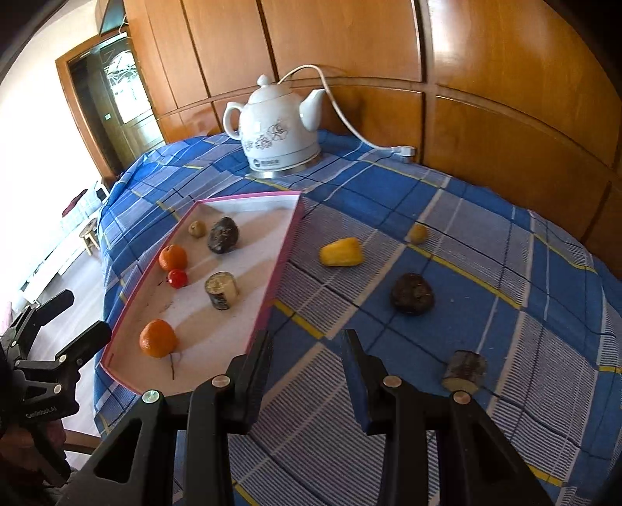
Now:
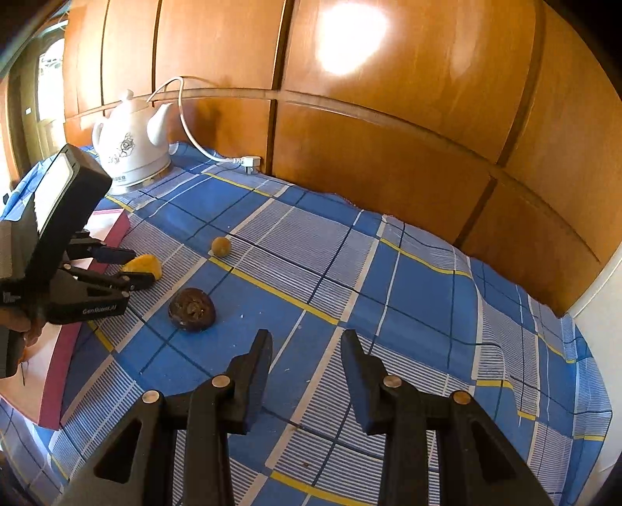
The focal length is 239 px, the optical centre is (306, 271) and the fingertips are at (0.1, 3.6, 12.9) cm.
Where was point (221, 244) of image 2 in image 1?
[421, 231]
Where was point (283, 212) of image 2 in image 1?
[455, 203]
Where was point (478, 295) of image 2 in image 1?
[602, 290]
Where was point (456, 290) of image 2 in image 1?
[588, 284]
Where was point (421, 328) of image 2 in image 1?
[569, 316]
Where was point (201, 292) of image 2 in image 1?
[421, 277]
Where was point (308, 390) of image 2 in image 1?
[506, 365]
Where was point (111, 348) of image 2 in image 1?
[319, 336]
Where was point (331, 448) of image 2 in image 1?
[520, 415]
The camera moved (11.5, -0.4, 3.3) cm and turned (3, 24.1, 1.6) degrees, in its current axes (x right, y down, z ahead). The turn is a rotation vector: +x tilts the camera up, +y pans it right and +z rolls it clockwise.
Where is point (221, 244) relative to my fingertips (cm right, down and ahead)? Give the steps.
In image 1: (421, 231)
Lens distortion: too large to triangulate
Depth ≈ 26.0 cm
Right of the camera ≈ -9.7 cm
Down from the camera ≈ -3.2 cm
From the fingertips = (right, down, depth) - fingertips = (-9.7, -3.2, 26.0) - (0.1, 3.6, 12.9) = (-9.8, -6.8, 13.1) cm
Between the fingers? no
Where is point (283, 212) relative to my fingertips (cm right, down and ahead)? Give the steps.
In image 1: (455, 203)
Lens distortion: too large to triangulate
Depth ≈ 34.4 cm
Right of the camera ≈ -3.4 cm
Down from the camera ≈ -8.7 cm
From the fingertips = (right, down, depth) - fingertips = (-3.4, -8.7, 34.4) - (0.1, 3.6, 12.9) = (-3.5, -12.3, 21.5) cm
Between the fingers? no
